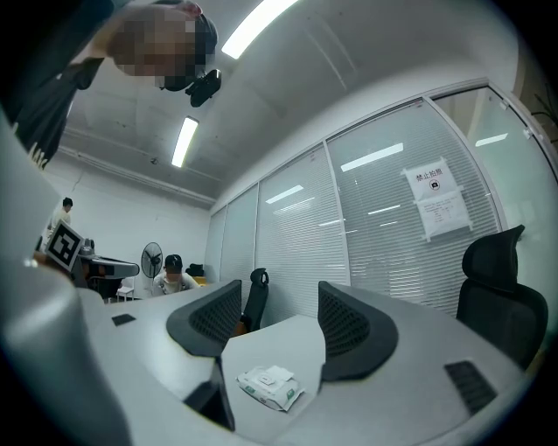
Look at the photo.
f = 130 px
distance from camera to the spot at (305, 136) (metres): 1.4
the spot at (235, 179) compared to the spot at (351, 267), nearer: spot at (351, 267)
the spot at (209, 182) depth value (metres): 3.7
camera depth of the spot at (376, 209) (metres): 0.8
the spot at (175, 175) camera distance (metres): 3.1
